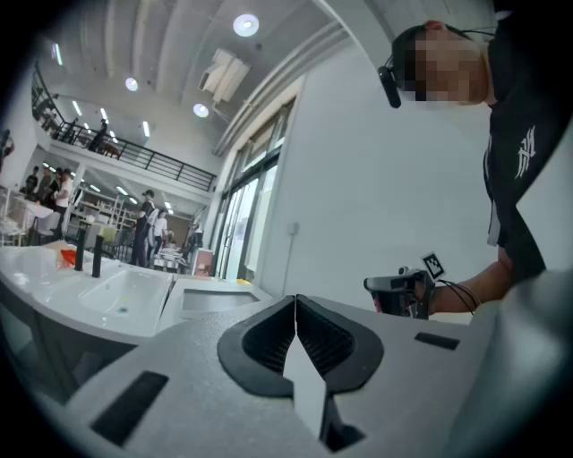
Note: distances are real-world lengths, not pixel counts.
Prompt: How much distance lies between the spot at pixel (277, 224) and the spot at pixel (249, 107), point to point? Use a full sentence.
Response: The distance of the spot at pixel (277, 224) from the spot at pixel (249, 107) is about 3.48 m.

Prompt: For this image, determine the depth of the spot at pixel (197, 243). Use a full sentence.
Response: The spot at pixel (197, 243) is at a depth of 2.97 m.

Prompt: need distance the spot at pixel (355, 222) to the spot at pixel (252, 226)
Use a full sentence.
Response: A straight line from the spot at pixel (355, 222) to the spot at pixel (252, 226) would be 1.64 m long.

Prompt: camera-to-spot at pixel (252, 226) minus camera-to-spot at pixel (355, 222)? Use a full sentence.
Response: The range offset of the spot at pixel (252, 226) beyond the spot at pixel (355, 222) is 1.36 m.

